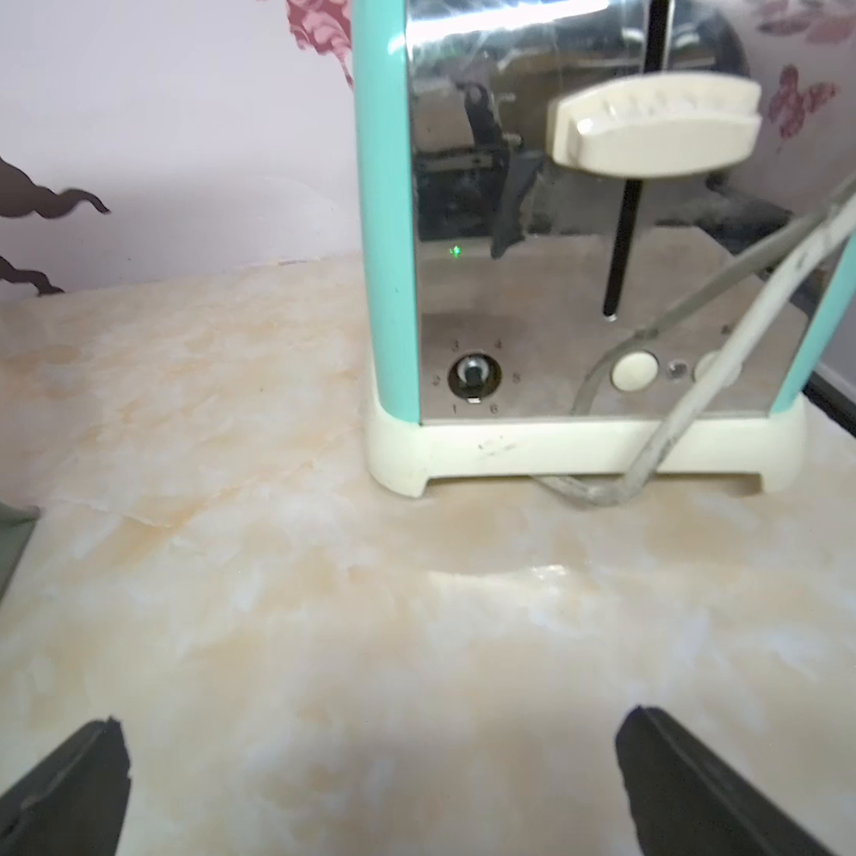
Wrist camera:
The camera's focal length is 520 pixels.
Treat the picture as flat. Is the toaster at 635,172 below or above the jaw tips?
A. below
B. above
B. above

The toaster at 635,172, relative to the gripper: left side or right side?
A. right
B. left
A. right

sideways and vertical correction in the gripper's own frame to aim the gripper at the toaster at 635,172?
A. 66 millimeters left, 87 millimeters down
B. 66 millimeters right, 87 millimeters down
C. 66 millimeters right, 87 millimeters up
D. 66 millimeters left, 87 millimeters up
C. 66 millimeters right, 87 millimeters up

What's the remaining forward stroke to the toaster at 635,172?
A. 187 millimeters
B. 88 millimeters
B. 88 millimeters

